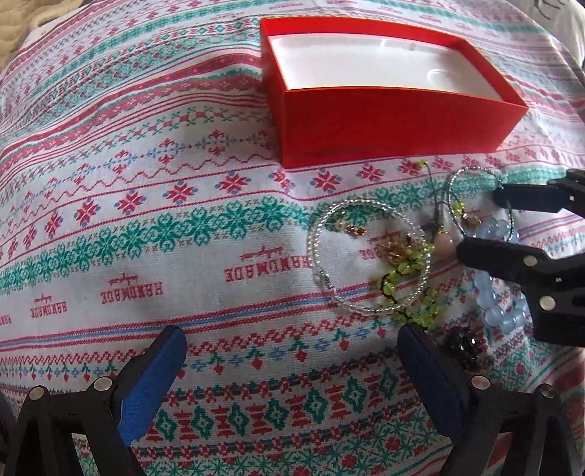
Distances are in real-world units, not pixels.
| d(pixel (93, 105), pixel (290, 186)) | 9 inches |
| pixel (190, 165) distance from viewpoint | 6 inches |
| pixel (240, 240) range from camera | 5 inches |
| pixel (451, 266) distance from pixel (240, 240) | 5 inches |
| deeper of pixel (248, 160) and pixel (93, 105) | pixel (93, 105) |
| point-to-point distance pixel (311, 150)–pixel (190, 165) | 3 inches |
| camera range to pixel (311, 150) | 6 inches |
